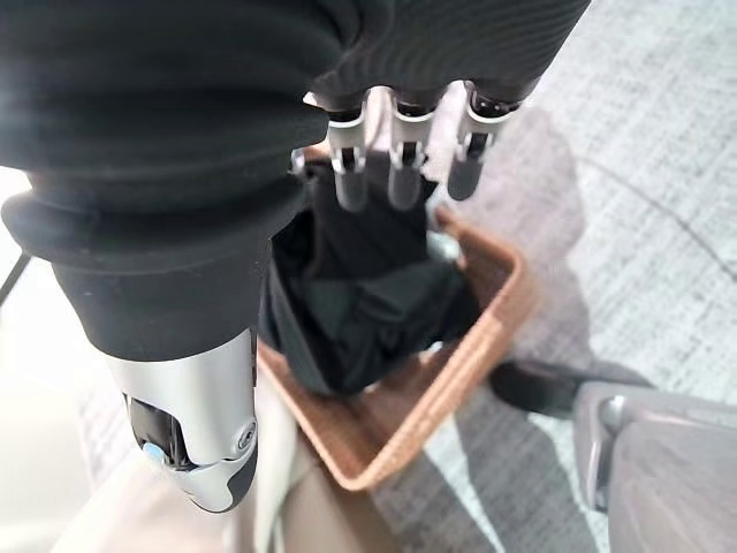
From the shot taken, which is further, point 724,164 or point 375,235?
point 724,164

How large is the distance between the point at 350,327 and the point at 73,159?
0.35 metres

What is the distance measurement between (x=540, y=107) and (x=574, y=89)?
0.164ft

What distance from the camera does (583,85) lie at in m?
0.56

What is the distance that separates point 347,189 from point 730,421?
0.20 meters

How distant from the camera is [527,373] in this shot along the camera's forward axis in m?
0.48

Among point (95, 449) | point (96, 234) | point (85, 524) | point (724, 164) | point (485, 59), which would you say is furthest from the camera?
point (95, 449)

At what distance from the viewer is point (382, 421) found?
17.61 inches

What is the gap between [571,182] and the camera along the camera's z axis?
0.53m

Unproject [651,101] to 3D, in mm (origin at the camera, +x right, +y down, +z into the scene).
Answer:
(414, -265, 501)

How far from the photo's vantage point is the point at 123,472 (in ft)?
1.23

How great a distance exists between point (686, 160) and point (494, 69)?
0.55 m

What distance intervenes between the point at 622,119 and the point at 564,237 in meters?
0.19

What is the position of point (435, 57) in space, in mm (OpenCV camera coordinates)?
(20, -58, 89)

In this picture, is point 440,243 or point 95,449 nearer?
point 440,243

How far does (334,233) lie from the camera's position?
0.36 m

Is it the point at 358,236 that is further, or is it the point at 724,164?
the point at 724,164

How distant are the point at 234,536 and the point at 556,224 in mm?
555

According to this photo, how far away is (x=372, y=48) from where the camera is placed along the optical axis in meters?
0.08

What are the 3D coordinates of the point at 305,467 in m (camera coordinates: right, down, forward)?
(-0.053, 0.192, 0.394)

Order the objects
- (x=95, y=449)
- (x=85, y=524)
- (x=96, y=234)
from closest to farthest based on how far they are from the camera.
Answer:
(x=96, y=234) < (x=85, y=524) < (x=95, y=449)

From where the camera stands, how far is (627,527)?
15.7cm

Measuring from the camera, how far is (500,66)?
95 millimetres
